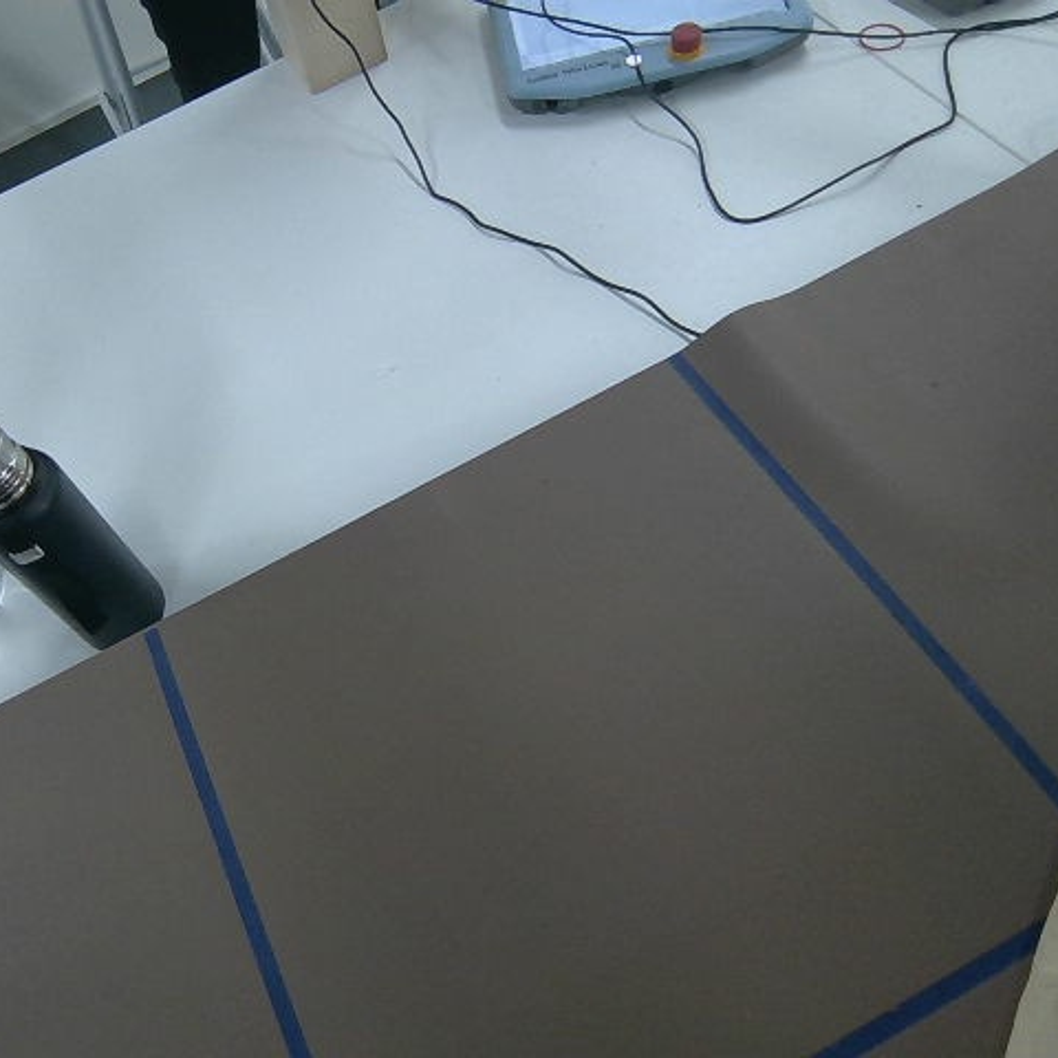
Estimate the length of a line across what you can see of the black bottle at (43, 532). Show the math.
Actual size: about 6.6 cm
Endpoints: (9, 567), (82, 494)
Size in the image = sqrt((82 - 9)^2 + (567 - 494)^2) = 103 px
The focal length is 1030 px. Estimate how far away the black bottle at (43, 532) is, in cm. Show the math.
Distance from the camera = focal length * actual size / size in the image = 1030 * 6.6 / 103 = 66.0 cm
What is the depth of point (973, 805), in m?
0.521
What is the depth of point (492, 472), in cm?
68.5
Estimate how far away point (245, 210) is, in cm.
103.6
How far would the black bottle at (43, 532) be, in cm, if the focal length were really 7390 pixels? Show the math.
Distance from the camera = focal length * actual size / size in the image = 7390 * 6.6 / 103 = 473.5 cm
